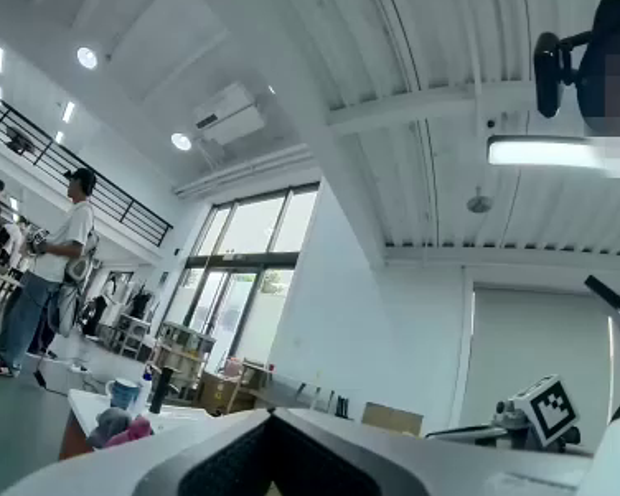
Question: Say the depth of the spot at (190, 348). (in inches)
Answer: 102.0 inches

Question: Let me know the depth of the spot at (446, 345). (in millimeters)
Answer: 2432 millimeters

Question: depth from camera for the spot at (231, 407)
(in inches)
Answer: 93.4 inches

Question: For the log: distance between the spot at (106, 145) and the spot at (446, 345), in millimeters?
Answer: 7909 millimeters

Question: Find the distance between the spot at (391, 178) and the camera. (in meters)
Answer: 2.340 meters

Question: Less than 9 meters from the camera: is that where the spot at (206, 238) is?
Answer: yes

